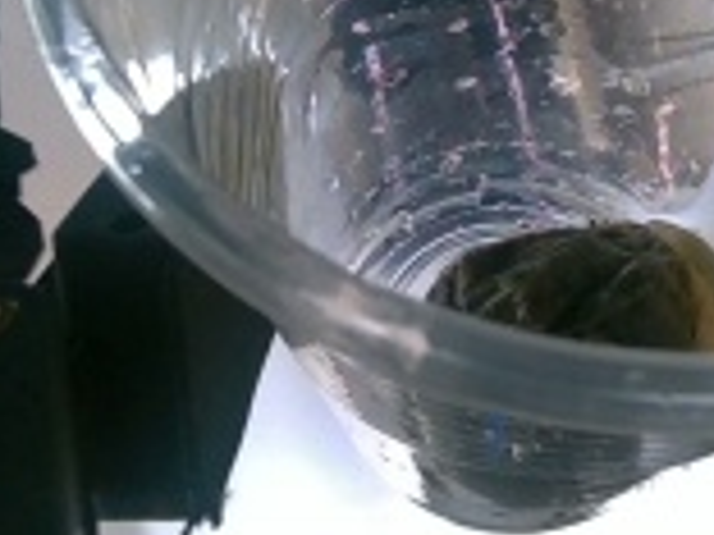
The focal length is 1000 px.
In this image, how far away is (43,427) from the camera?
0.227 feet

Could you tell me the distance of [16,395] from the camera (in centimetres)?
7.2

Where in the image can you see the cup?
(611, 66)

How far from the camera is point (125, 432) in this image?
89 millimetres

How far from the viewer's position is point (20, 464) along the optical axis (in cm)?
6.6

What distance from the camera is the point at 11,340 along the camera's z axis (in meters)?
0.08

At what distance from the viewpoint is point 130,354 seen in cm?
8.6
